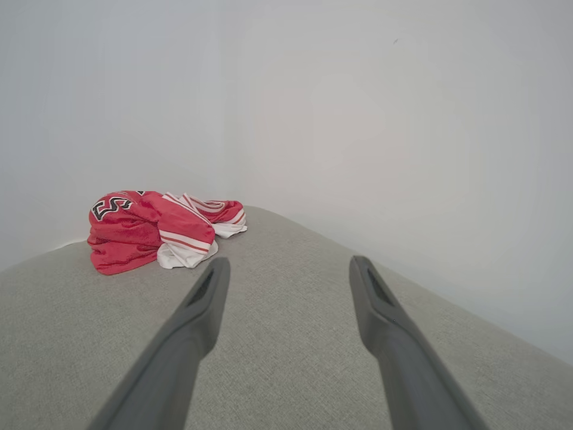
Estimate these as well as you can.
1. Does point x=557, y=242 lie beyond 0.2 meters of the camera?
yes
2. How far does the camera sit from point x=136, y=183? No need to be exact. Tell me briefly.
From the viewpoint of this photo, point x=136, y=183 is 0.85 meters away.
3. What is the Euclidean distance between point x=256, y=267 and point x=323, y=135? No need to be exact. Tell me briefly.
In the real scene, point x=256, y=267 and point x=323, y=135 are separated by 0.35 meters, point to point.
